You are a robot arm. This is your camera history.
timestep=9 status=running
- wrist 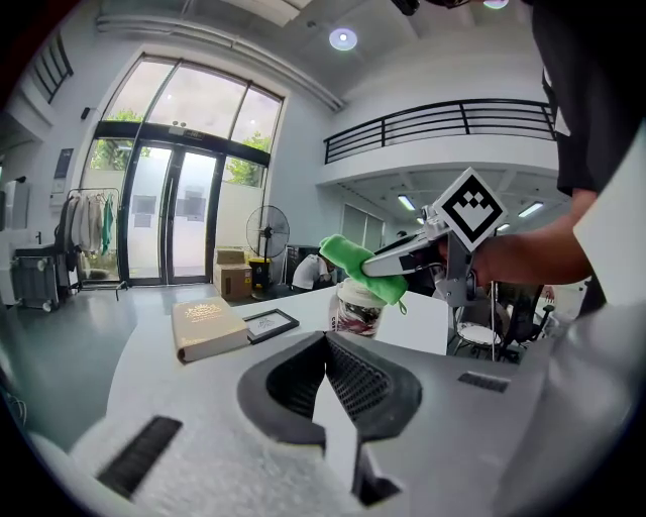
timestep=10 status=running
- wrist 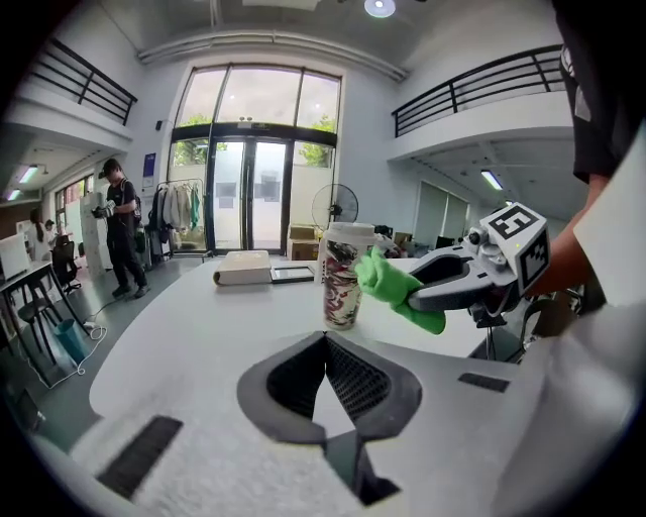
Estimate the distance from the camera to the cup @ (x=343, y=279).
~23 cm
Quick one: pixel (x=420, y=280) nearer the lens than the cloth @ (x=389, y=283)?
Nope
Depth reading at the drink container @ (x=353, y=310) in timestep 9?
~23 cm
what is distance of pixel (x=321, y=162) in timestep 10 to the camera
~295 cm
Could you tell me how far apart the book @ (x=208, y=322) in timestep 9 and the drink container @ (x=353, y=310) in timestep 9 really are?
~32 cm
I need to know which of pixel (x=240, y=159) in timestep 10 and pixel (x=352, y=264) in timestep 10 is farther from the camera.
Pixel (x=240, y=159) in timestep 10
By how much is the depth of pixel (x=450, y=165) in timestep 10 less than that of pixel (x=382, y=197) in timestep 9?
170 cm
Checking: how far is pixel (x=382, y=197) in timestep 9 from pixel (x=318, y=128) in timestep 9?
~271 cm
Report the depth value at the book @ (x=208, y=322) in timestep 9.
~28 cm
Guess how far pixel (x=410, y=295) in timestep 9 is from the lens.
~80 cm
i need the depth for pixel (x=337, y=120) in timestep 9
~329 cm
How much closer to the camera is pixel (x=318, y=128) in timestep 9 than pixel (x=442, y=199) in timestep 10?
53 cm
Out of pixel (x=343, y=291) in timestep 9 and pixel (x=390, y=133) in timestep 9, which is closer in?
Pixel (x=343, y=291) in timestep 9
